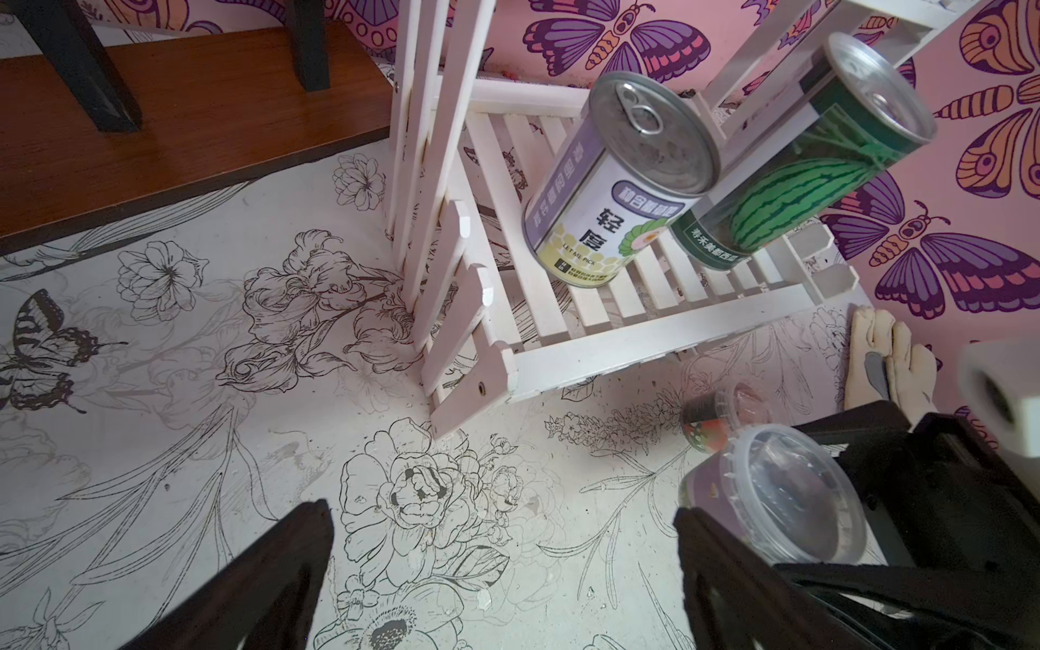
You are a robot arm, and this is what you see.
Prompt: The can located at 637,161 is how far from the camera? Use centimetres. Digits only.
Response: 16.4

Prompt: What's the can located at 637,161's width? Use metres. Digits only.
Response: 0.064

